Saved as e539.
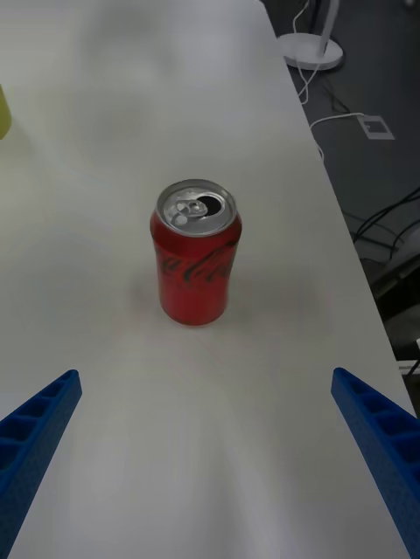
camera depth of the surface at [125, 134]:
19.0 in
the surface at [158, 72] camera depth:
23.2 in
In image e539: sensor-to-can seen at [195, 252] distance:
8.9 in
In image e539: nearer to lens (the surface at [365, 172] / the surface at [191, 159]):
The surface at [191, 159]
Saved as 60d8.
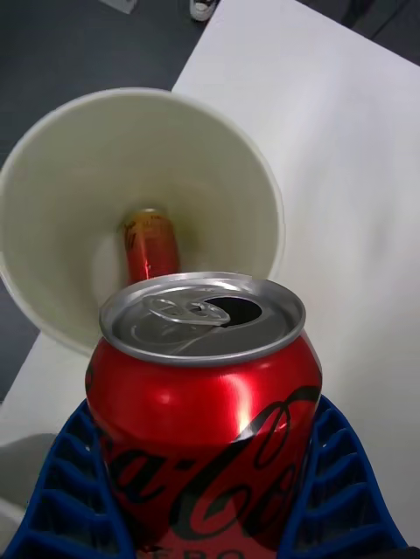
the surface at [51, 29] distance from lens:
54.5 in
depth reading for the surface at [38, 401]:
16.8 in
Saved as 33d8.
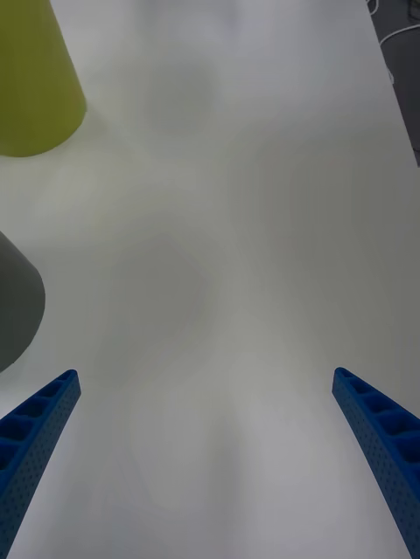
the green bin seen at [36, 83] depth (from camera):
15.8 in
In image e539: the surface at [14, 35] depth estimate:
25.5 in
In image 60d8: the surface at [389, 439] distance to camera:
19.2 in
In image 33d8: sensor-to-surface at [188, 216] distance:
16.1 in
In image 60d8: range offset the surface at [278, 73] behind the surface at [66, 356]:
5.5 in
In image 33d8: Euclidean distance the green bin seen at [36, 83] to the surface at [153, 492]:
18.0 in
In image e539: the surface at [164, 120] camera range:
19.9 in
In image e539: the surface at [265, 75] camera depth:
23.6 in
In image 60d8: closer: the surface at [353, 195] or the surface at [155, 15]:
The surface at [353, 195]
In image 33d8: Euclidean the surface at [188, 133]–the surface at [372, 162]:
9.4 in
